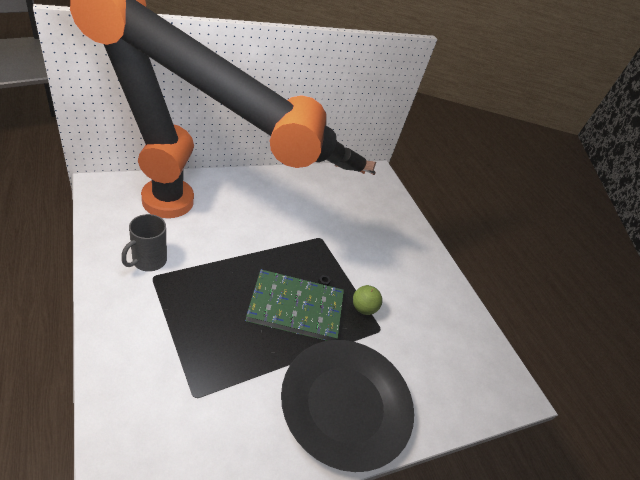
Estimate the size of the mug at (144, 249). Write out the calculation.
Physical size ≈ 12.5 cm
Endpoints: (144, 214), (144, 270)
Apparent size = 270 - 214 = 56 px
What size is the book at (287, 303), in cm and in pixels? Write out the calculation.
Physical size ≈ 20.0 cm
Endpoints: (253, 295), (339, 316)
Apparent size = √((339 - 253)² + (316 - 295)²) = 89 px
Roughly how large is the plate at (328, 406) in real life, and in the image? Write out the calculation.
Physical size ≈ 26.5 cm
Endpoints: (282, 406), (413, 406)
Apparent size = 413 - 282 = 131 px
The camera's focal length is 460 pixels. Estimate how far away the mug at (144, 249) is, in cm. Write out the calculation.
Depth = focal length · physical size / apparent size = 460 · 12.5 / 56 = 102.7 cm
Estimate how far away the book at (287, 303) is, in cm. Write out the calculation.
Depth = focal length · physical size / apparent size = 460 · 20.0 / 89 = 103.4 cm
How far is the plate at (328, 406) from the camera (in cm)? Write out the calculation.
Depth = focal length · physical size / apparent size = 460 · 26.5 / 131 = 93.1 cm
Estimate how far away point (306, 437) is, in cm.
85.0
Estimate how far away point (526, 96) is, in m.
3.871
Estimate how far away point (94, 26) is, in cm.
85.6
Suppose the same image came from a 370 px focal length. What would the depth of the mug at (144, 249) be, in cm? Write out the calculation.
Depth = focal length · physical size / apparent size = 370 · 12.5 / 56 = 82.6 cm
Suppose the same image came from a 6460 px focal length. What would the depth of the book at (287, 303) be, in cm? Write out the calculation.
Depth = focal length · physical size / apparent size = 6460 · 20.0 / 89 = 1451.7 cm
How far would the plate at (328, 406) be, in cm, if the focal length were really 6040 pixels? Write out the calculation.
Depth = focal length · physical size / apparent size = 6040 · 26.5 / 131 = 1221.8 cm
